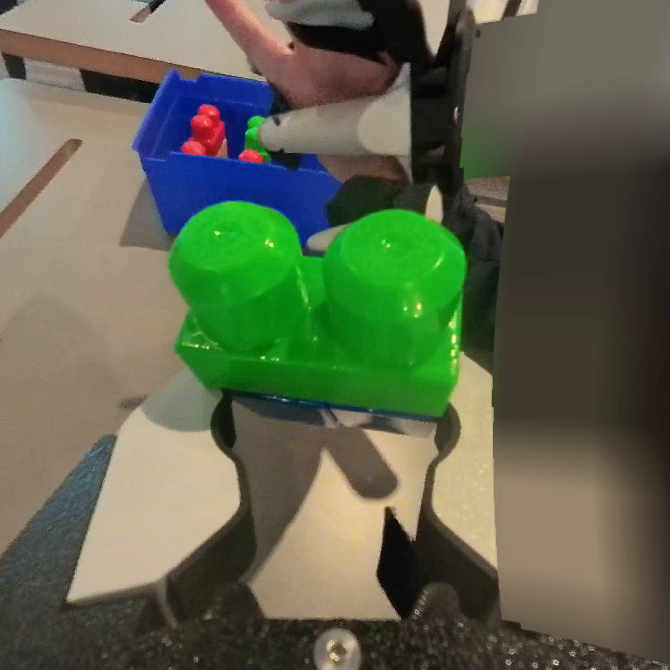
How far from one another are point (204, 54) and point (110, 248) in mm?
447

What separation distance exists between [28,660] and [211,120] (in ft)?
1.88

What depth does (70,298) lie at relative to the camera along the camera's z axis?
0.40 meters

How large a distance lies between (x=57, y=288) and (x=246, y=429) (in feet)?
0.82

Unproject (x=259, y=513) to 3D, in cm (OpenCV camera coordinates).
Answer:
(-5.7, 13.9, 28.9)

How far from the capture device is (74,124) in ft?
2.04

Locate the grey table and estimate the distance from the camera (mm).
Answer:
(15, 367), 340 mm

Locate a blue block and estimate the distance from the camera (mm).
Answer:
[331, 406], 100 mm

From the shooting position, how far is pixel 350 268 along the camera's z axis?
72 millimetres

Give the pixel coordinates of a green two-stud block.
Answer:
[321,316]

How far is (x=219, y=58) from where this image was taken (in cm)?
71.7

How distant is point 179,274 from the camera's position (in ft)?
0.26

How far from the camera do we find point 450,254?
0.236 feet

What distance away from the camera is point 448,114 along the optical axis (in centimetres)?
18.9

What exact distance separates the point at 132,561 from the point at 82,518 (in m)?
0.01

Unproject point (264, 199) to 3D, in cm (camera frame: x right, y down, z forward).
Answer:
(-7.6, -14.4, 45.6)

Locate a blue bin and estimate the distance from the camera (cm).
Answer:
[219, 188], 44.3 cm

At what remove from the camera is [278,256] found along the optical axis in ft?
0.25
